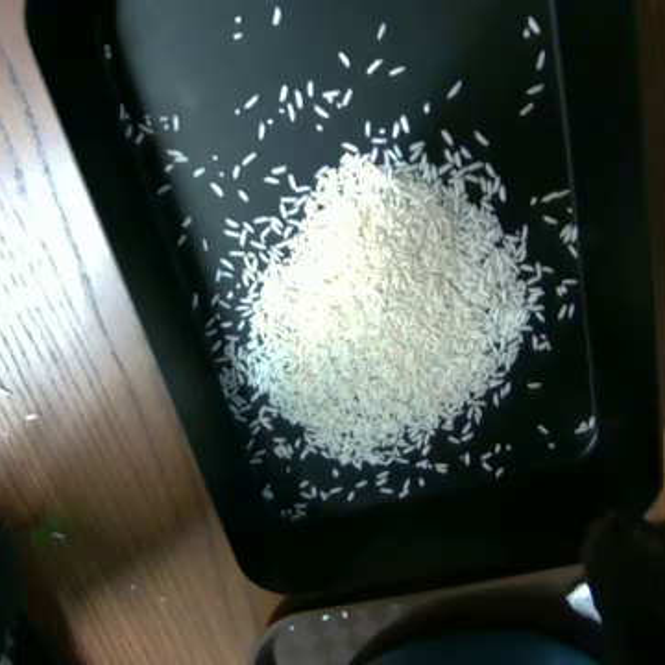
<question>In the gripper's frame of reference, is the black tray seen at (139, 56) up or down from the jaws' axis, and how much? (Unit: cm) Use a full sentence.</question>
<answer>The TCP, moving up or down in gripper coordinates to center on the black tray seen at (139, 56), needs to go 6.7cm up.</answer>
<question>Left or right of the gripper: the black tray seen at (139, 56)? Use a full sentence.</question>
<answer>To grasp the black tray seen at (139, 56), the jaws have to slide left.</answer>
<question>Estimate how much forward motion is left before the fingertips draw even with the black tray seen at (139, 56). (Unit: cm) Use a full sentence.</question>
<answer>The fingertips would draw even with the black tray seen at (139, 56) after a forward move of 17.8cm.</answer>
